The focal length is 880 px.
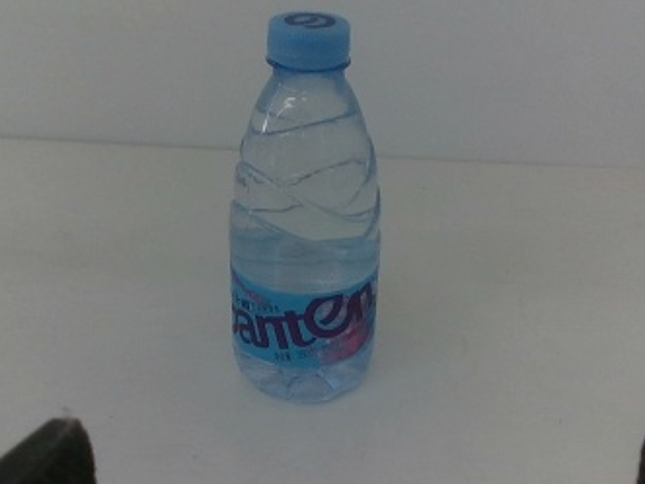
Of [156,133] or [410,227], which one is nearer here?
[410,227]

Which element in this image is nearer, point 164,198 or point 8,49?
point 164,198

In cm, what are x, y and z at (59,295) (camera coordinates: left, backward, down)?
(13.7, -46.0, 2.8)

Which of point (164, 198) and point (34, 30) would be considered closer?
point (164, 198)

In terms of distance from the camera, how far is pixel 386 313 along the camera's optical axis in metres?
0.46

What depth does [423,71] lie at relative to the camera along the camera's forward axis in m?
0.61

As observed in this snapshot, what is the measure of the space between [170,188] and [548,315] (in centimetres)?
25.9

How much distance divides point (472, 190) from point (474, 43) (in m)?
0.10

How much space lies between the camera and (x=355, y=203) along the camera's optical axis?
350mm

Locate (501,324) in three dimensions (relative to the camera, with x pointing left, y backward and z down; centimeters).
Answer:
(-9.3, -45.7, 4.3)

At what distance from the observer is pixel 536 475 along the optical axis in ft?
1.19

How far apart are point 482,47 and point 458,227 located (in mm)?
137

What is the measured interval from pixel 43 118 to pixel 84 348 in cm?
28.3

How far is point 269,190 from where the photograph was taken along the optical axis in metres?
0.34

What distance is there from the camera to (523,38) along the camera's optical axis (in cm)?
59.9

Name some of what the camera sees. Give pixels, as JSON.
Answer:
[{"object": "water bottle", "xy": [304, 213]}]

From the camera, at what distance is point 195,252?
0.51 m

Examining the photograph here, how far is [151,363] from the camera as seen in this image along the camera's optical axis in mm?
412
